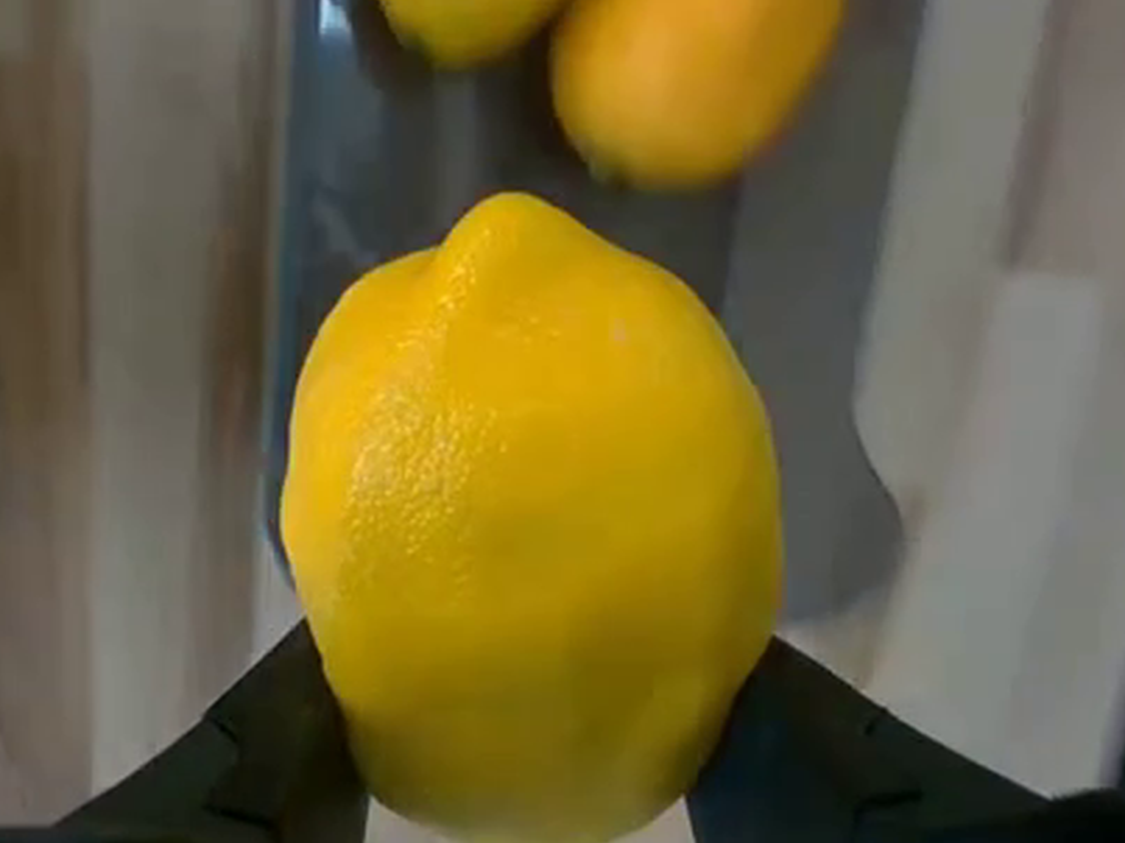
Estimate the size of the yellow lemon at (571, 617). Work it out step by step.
Actual span ≈ 5.8 cm
Opposite edges: (441, 241), (643, 825)
Span in pixels = √((643 - 441)² + (825 - 241)²) = 618 px
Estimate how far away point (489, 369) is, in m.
0.072
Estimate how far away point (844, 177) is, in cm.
26.3
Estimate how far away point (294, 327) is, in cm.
24.2
